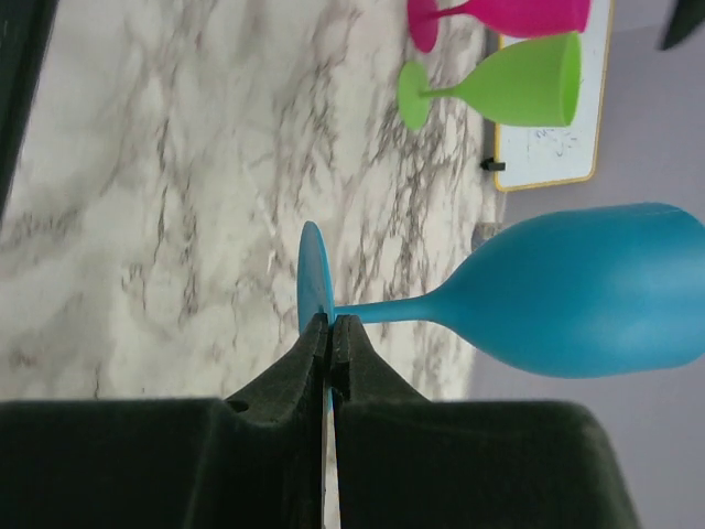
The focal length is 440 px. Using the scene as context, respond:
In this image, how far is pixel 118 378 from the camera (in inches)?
10.15

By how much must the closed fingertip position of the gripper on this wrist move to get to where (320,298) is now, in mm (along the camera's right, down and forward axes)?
(-5, -7, 2)

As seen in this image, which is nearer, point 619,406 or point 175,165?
point 175,165

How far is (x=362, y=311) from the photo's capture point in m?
0.174

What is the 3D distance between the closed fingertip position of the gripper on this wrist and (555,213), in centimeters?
11.5

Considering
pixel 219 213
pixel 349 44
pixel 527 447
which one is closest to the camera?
pixel 527 447

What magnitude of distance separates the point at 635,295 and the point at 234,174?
251mm

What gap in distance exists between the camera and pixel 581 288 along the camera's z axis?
0.165m

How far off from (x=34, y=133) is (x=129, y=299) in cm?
10.0

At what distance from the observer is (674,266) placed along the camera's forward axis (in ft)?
0.546

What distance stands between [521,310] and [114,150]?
226mm

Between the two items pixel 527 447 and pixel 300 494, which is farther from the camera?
pixel 300 494

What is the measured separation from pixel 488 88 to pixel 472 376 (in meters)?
0.536

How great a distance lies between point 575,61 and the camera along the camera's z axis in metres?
0.418

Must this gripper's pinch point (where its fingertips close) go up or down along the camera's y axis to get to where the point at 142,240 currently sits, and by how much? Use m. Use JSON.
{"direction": "up", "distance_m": 0.034}

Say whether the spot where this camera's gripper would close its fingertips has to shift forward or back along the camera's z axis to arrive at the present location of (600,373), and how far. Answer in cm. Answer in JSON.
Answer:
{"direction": "forward", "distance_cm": 2.7}

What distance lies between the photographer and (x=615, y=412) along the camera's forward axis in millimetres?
673

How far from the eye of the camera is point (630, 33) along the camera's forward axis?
0.751m

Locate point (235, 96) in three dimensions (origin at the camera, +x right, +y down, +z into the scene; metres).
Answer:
(-0.083, -0.118, 0.299)

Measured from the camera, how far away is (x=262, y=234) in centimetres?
33.6

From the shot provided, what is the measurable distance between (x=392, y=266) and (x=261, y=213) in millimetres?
210

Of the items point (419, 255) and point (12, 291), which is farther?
point (419, 255)

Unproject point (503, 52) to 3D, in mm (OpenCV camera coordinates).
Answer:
(140, -201, 403)

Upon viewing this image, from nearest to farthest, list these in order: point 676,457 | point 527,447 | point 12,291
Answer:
point 527,447, point 12,291, point 676,457

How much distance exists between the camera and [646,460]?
641mm

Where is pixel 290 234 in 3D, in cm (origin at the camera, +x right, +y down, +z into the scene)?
(-5.3, -2.7, 36.0)

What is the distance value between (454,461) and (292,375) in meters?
0.063
